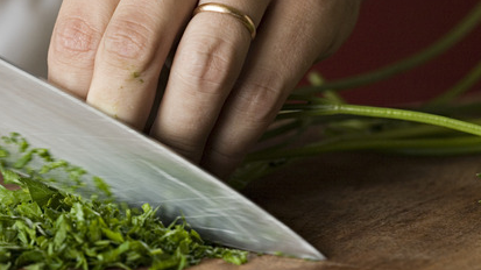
- the gold wedding ring depth: 41.3 cm
- sensor-to-chef's knife distance: 43.2 cm
- the gold wedding ring size along longest axis: 1.9 cm
